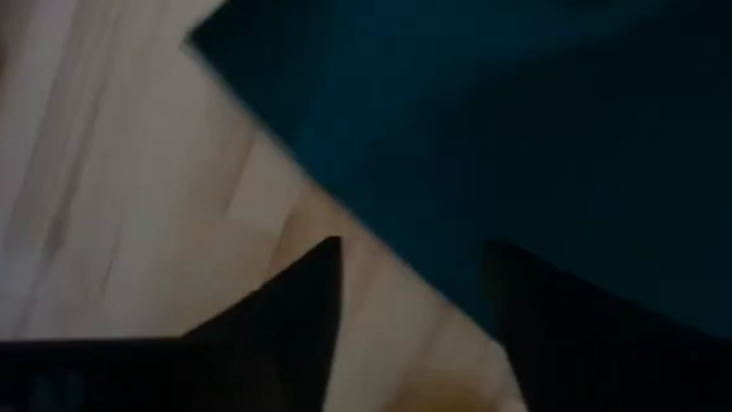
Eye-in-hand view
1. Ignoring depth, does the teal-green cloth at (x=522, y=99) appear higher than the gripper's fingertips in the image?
yes
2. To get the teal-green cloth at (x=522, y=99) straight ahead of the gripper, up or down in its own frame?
up
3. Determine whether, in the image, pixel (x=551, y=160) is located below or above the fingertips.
above
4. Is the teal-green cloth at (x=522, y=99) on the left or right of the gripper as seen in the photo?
right
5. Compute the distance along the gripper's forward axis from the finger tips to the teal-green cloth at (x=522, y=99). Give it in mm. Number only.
36
